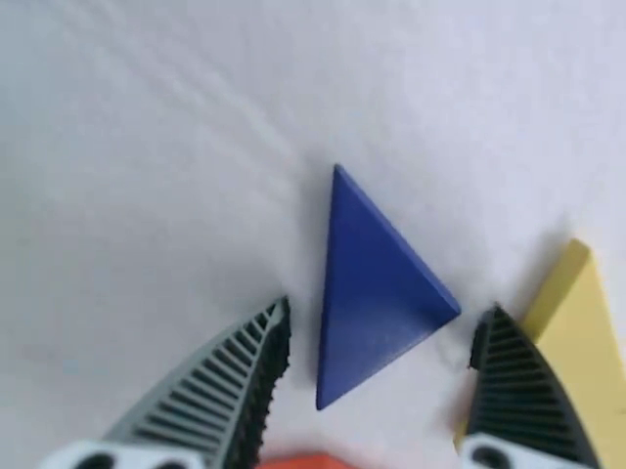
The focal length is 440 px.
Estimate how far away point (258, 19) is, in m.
0.097
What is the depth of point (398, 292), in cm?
11.2
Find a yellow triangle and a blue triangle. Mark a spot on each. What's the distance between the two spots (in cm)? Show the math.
Yellow triangle: pixel (588, 342), depth ≈ 11.5 cm
Blue triangle: pixel (378, 288), depth ≈ 11.1 cm
Difference across the image ≈ 5.7 cm
Depth difference = 11.5 - 11.1 = 0.4 cm
Straight-line distance = √(difference across the image² + depth difference²) = √(5.7² + 0.4²) = 5.7 cm
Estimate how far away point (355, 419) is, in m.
0.131
